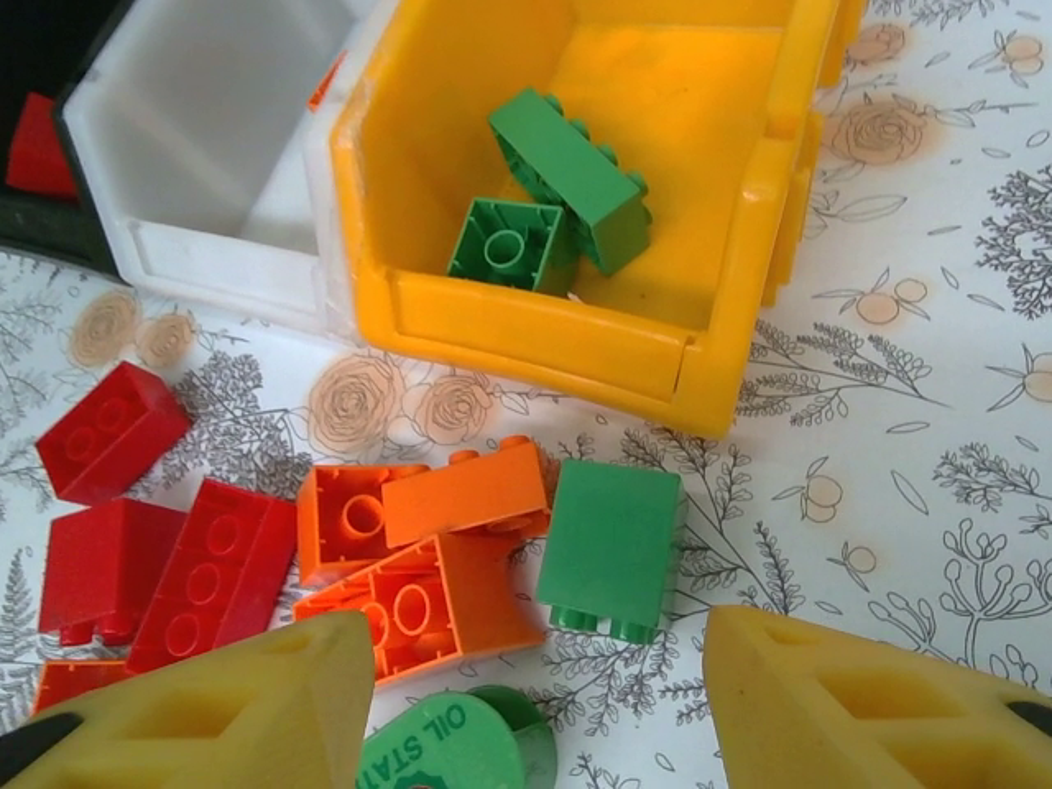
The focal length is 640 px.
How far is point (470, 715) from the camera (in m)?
0.157
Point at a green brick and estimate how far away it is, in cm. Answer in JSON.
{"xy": [610, 548], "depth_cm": 16.2}
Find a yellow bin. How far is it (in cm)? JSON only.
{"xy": [543, 329], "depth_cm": 17.9}
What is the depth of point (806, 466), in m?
0.185
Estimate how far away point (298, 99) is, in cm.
29.8
